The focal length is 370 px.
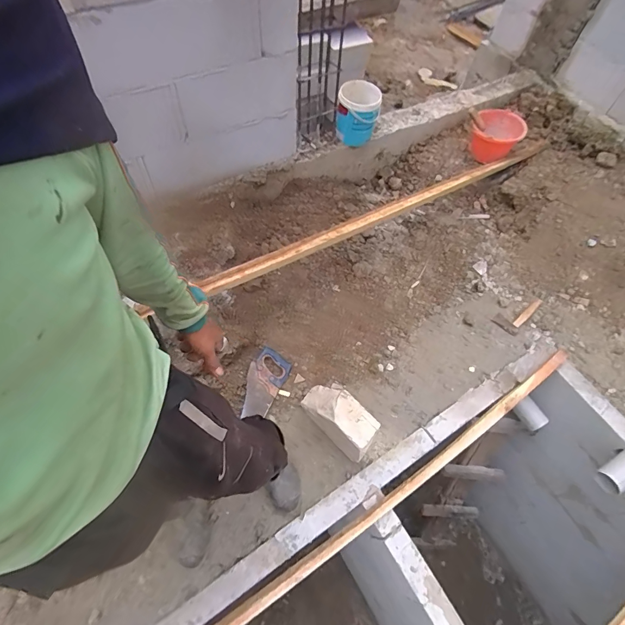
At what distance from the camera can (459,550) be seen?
2.36m

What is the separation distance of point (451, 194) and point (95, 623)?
1942 millimetres

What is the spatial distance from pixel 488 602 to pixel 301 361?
2008mm

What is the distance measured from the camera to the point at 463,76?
2250mm

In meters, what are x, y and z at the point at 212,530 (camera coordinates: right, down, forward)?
(-0.298, 0.650, 1.118)

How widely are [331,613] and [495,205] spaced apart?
2.19m

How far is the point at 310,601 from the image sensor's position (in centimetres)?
200.2

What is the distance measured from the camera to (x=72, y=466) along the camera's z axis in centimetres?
33.4

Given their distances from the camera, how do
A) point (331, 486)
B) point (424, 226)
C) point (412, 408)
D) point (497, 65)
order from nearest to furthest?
point (331, 486) → point (412, 408) → point (424, 226) → point (497, 65)

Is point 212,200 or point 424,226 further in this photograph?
point 424,226

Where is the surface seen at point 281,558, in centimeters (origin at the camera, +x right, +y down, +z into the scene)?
(-8.7, 70.0, 106.5)

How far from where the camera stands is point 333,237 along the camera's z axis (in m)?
1.27

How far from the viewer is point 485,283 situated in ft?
5.16

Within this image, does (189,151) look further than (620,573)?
No

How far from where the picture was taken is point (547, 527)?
5.850ft

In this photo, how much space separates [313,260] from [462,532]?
2.08 metres

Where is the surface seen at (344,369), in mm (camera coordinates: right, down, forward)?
(116, 209, 1365)

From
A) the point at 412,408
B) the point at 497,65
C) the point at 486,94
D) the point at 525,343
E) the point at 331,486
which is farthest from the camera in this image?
the point at 497,65

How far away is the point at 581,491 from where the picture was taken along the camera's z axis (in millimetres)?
1553

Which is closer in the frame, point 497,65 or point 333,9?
point 333,9

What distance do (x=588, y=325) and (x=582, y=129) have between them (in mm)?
973

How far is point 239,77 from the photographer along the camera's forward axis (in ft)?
3.79

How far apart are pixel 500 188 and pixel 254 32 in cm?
119.3
